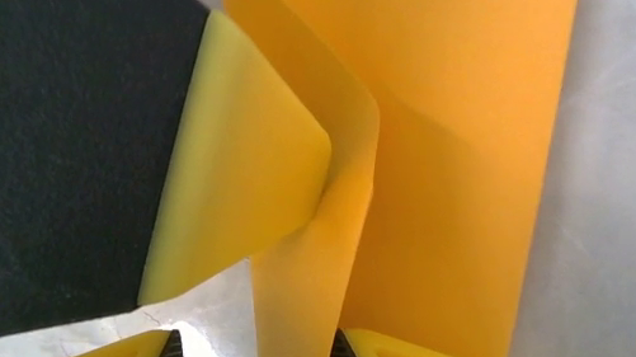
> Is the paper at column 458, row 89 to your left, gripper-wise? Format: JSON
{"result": false}
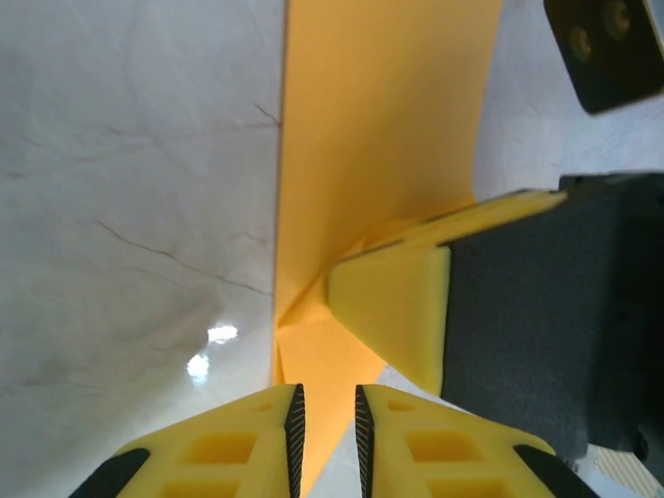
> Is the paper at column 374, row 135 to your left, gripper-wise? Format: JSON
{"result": false}
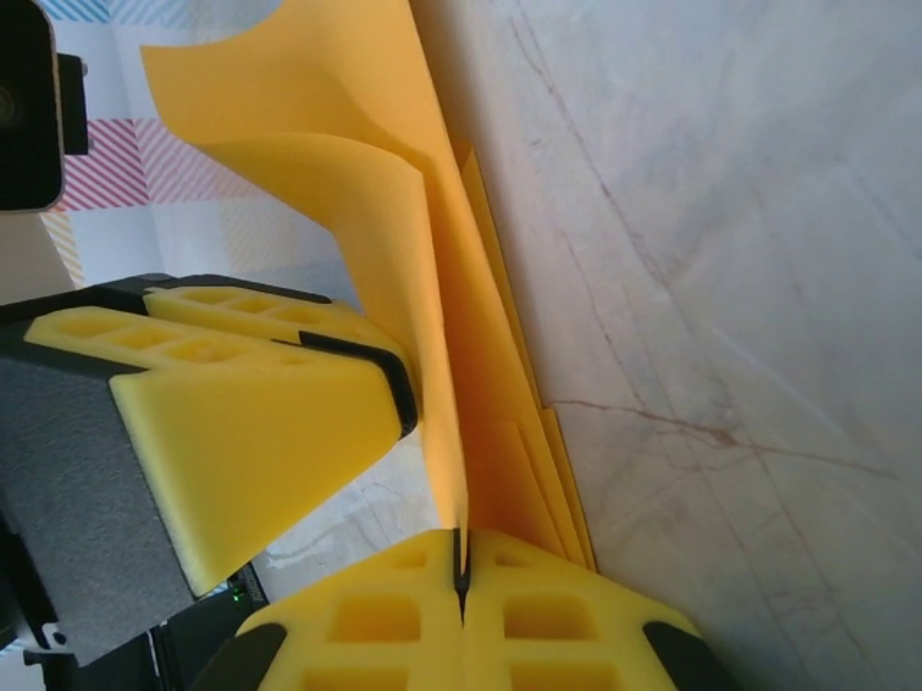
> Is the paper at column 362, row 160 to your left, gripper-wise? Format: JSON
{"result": true}
